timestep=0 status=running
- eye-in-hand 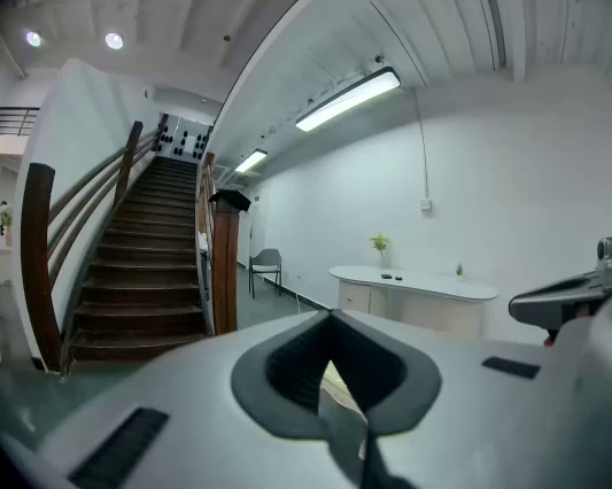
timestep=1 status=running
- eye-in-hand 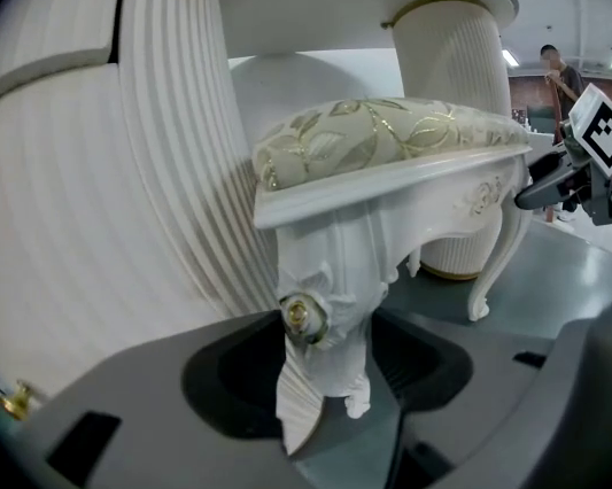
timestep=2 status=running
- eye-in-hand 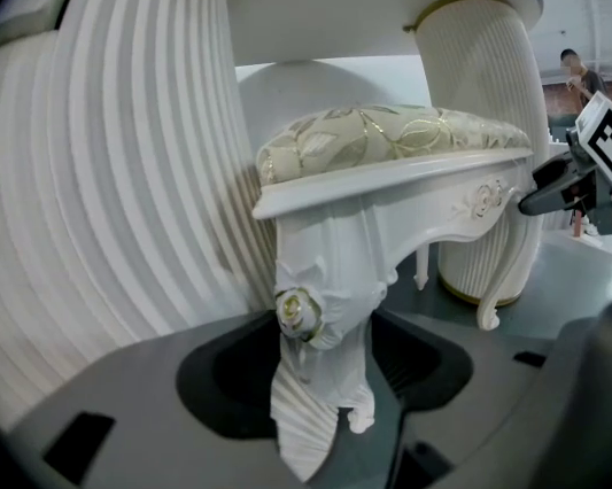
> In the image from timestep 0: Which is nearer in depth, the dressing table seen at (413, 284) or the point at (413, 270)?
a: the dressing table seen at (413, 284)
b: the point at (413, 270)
a: the dressing table seen at (413, 284)
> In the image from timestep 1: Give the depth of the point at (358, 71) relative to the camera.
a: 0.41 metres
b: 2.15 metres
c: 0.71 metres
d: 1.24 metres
a: 0.41 metres
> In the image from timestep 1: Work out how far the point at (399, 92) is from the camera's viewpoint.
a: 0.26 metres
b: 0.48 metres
b: 0.48 metres
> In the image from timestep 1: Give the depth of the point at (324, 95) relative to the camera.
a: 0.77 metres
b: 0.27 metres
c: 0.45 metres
c: 0.45 metres
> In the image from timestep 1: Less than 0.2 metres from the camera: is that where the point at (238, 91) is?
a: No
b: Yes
a: No
